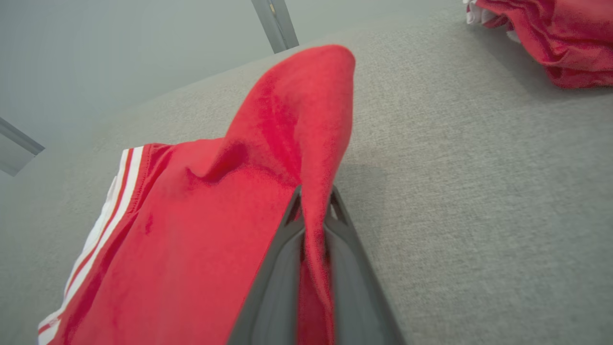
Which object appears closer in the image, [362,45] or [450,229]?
[450,229]

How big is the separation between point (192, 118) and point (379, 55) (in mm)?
226

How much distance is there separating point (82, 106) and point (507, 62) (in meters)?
1.095

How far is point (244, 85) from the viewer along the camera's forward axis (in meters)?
0.300

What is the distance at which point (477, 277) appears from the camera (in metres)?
0.112

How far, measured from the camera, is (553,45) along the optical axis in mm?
136

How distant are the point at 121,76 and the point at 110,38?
0.378 feet

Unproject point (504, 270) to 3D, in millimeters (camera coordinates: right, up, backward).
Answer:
(96, -48, -110)

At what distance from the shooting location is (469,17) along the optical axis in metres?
0.227

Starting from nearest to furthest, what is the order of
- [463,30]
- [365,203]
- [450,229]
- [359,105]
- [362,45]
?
1. [450,229]
2. [365,203]
3. [359,105]
4. [463,30]
5. [362,45]

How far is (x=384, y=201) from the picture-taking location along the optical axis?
0.478 ft

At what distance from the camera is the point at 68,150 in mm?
372

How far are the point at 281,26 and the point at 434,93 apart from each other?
56.7cm

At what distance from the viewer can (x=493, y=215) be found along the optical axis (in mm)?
125

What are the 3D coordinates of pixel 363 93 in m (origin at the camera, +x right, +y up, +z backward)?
(0.053, 0.071, -0.214)

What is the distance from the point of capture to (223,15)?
1.941ft

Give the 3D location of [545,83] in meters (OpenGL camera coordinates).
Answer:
(0.176, 0.065, -0.165)

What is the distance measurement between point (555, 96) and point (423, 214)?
134mm

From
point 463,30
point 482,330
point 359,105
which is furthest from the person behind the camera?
point 463,30

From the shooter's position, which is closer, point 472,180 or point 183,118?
point 472,180

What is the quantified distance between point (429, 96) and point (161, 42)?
0.727 meters

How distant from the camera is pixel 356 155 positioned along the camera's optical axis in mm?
172
